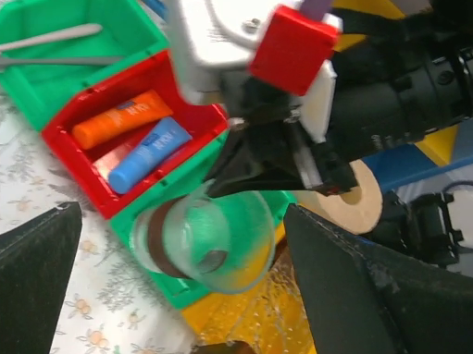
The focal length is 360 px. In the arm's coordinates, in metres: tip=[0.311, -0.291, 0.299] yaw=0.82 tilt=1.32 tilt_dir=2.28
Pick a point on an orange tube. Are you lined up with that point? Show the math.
Orange tube: at (147, 108)
Going straight down, the gripper lands at: (82, 283)
Error right in the picture ≈ 0.050 m
Error up in the picture ≈ 0.208 m
Picture right, in the arm's axes = (cos(yaw), sin(yaw)) = (cos(0.82), sin(0.82)) = (0.682, 0.731)
Picture up, in the arm's axes = (-sin(yaw), cos(yaw)) = (-0.731, 0.682)
Move = error right × picture right + error up × picture up = 0.050 × (0.682, 0.731) + 0.208 × (-0.731, 0.682) = (-0.118, 0.178) m
Goal = tip + move = (0.311, -0.291) + (-0.118, 0.178) = (0.193, -0.113) m
Distance to move = √((-0.118)² + 0.178²) = 0.214 m
Lined up (within 0.02 m)? 0.214 ≥ 0.02, so no
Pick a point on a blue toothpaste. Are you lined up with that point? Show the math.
Blue toothpaste: at (168, 136)
Going straight down, the gripper lands at: (82, 283)
Error right in the picture ≈ 0.078 m
Error up in the picture ≈ 0.176 m
Picture right, in the arm's axes = (cos(yaw), sin(yaw)) = (cos(0.82), sin(0.82)) = (0.682, 0.731)
Picture up, in the arm's axes = (-sin(yaw), cos(yaw)) = (-0.731, 0.682)
Move = error right × picture right + error up × picture up = 0.078 × (0.682, 0.731) + 0.176 × (-0.731, 0.682) = (-0.075, 0.177) m
Goal = tip + move = (0.311, -0.291) + (-0.075, 0.177) = (0.236, -0.114) m
Distance to move = √((-0.075)² + 0.177²) = 0.192 m
Lined up (within 0.02 m)? 0.192 ≥ 0.02, so no
